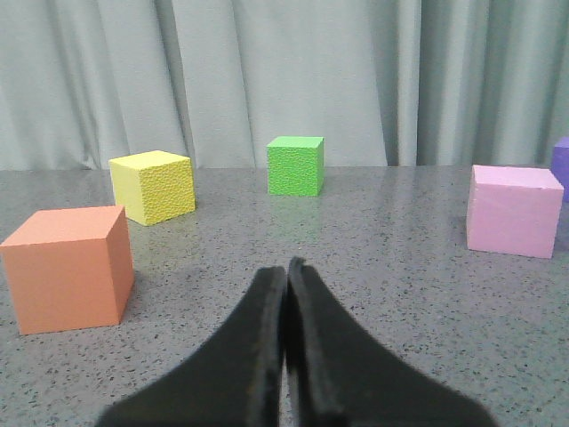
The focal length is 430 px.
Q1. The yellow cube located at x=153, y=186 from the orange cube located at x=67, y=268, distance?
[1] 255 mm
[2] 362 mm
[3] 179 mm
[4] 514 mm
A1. 3

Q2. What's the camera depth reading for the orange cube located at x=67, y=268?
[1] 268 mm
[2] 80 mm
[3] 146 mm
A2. 1

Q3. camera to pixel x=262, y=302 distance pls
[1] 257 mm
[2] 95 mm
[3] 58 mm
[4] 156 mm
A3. 2

